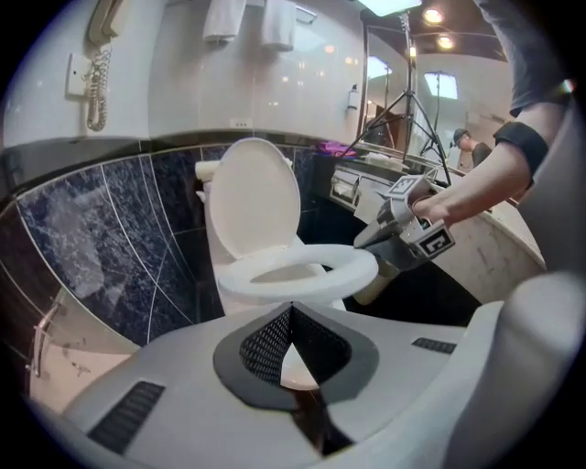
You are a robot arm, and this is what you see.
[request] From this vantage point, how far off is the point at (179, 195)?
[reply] About 53.8cm
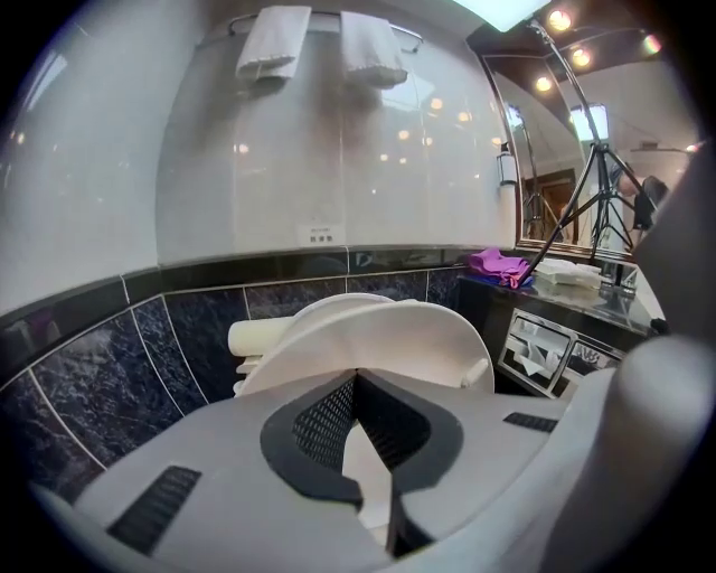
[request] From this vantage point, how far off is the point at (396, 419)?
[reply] About 6.9cm
